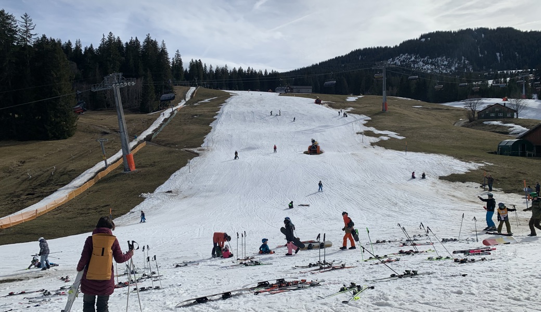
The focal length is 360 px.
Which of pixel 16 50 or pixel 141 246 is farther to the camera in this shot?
pixel 16 50

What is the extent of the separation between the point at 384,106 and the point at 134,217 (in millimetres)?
59069

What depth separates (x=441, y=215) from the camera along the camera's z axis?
23078 mm

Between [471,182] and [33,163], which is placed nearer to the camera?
[471,182]

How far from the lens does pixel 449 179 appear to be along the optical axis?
34156 millimetres

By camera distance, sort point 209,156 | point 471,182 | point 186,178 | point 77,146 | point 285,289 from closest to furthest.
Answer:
1. point 285,289
2. point 471,182
3. point 186,178
4. point 209,156
5. point 77,146

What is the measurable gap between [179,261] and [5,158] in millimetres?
52187

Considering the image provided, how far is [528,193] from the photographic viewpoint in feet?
89.9

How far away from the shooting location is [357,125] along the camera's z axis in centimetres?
6369

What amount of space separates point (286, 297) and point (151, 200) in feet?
96.0

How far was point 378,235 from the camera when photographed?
1753 centimetres

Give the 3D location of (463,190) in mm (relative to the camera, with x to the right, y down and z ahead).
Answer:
(16985, 3003, 31344)

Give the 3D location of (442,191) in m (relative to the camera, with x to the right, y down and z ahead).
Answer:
(15.11, 3.09, 31.25)

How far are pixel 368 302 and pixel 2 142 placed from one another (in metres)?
73.5

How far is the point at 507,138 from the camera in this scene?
5753 centimetres

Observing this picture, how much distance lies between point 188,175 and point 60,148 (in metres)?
30.1

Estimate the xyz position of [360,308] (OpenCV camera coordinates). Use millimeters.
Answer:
(1765, 2976, 6957)

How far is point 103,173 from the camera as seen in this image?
43375mm

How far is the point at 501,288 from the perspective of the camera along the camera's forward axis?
7.27 metres

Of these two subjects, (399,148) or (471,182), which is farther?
(399,148)

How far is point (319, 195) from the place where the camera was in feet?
103

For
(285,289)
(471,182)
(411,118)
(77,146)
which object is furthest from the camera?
(411,118)

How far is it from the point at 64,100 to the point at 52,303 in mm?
65605
